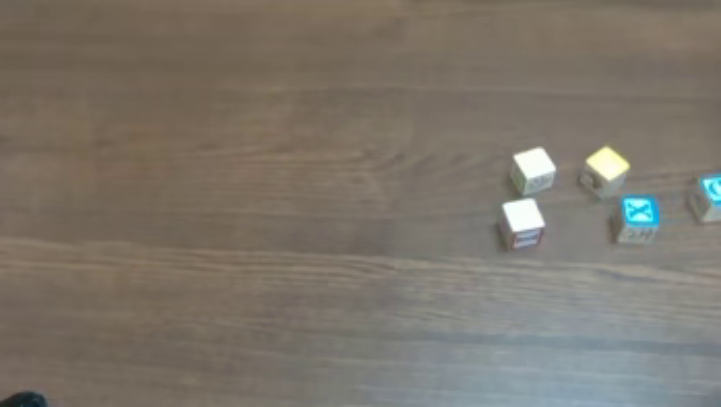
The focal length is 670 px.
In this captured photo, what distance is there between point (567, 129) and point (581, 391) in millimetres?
276

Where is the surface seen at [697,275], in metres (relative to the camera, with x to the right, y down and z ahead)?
(0.297, 0.064, 0.575)

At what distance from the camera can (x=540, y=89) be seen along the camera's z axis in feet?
2.33

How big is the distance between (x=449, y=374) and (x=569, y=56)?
1.311 ft

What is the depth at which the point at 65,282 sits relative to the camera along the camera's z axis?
59.6 centimetres

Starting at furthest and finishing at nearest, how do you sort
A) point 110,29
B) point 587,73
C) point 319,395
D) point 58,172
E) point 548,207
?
1. point 110,29
2. point 587,73
3. point 58,172
4. point 548,207
5. point 319,395

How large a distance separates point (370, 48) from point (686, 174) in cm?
36.0

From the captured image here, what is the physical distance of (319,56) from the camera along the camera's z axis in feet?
2.46

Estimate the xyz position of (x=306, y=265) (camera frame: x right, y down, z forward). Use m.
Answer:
(-0.047, 0.055, 0.597)

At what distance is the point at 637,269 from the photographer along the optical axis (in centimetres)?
58.1

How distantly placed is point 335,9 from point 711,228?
0.48m

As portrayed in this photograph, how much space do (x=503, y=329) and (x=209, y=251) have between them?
0.874 feet

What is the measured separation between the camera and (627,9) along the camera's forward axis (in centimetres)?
78.4

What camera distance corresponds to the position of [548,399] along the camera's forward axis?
20.41 inches

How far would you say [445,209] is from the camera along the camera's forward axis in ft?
2.05

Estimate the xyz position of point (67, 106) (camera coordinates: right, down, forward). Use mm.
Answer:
(-307, -102, 719)

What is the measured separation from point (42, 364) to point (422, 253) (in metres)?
0.33

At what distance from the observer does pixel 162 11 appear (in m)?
0.80

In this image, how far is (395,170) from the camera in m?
0.65

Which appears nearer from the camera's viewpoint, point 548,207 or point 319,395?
point 319,395

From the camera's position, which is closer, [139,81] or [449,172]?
[449,172]

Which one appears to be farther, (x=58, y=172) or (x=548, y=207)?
(x=58, y=172)

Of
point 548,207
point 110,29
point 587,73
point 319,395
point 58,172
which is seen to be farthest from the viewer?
point 110,29
